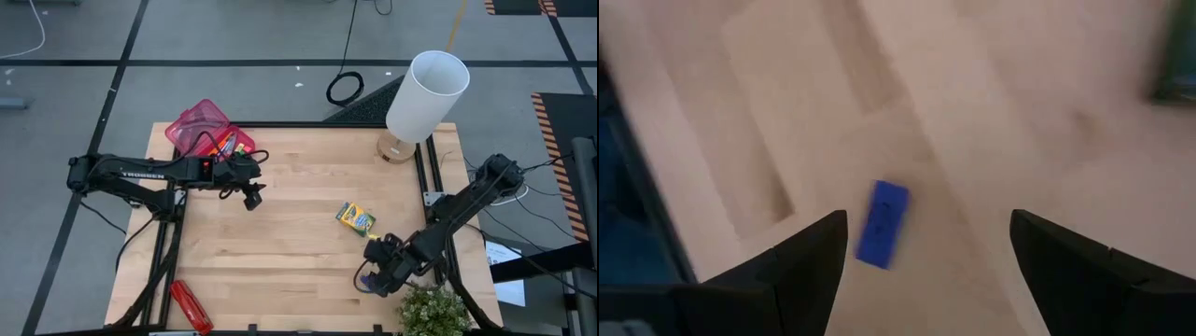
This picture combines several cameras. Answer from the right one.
The small blue eraser located at (882,224) lies roughly 7 cm from the fingertips.
